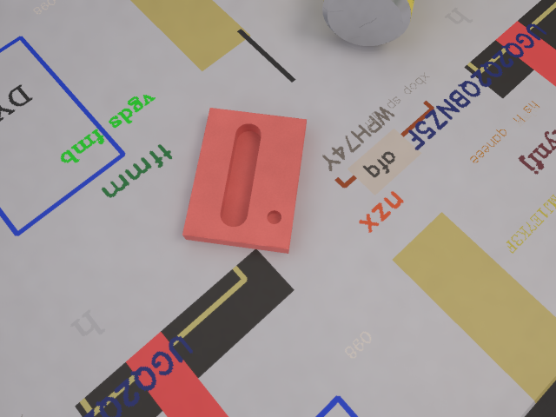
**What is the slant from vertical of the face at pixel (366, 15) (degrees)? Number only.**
0

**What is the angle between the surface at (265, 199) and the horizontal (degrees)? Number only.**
0

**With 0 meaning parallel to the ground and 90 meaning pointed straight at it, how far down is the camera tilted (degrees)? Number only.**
71

